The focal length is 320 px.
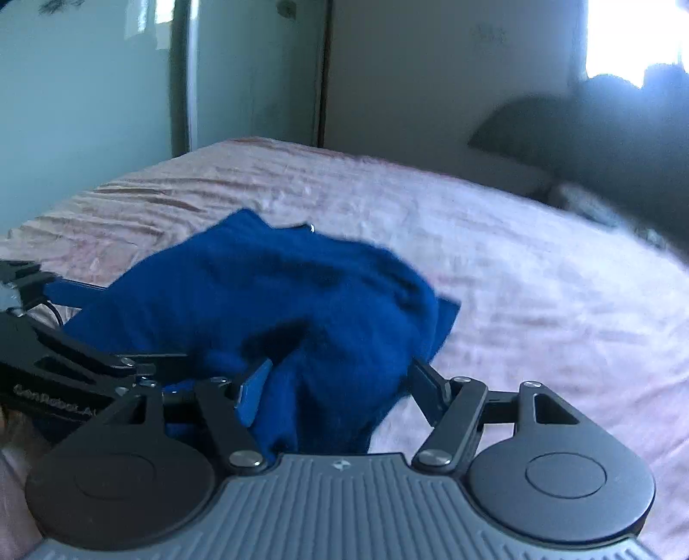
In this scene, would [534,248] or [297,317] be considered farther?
[534,248]

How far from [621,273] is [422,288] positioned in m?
0.40

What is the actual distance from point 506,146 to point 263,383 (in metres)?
1.38

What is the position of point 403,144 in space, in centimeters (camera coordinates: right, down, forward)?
(26.5, -66.4, 134.0)

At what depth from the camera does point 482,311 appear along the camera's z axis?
0.807 ft

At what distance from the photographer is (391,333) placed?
6.39 inches

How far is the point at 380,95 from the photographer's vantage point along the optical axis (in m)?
1.26

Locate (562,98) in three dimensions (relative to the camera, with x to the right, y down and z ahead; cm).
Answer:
(86.8, -76.7, 88.8)

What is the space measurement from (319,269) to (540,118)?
51.93 inches

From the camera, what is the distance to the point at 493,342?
0.22 meters

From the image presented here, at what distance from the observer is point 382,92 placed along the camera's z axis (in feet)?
4.09

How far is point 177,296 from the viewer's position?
6.76 inches

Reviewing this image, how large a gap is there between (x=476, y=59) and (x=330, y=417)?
142.1 cm

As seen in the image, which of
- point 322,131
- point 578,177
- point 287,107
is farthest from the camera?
point 322,131

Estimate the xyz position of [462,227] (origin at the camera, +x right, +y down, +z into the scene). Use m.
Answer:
(0.146, -0.078, 0.376)

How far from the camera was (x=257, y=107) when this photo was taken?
1066 mm

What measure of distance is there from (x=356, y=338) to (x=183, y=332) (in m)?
0.10

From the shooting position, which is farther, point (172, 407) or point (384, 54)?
point (384, 54)

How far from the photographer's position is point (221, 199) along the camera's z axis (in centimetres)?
36.1

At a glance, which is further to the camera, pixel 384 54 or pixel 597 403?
pixel 384 54

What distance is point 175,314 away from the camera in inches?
6.46

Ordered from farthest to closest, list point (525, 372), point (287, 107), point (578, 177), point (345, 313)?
point (287, 107) > point (578, 177) > point (525, 372) > point (345, 313)

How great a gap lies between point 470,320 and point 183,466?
22.6cm
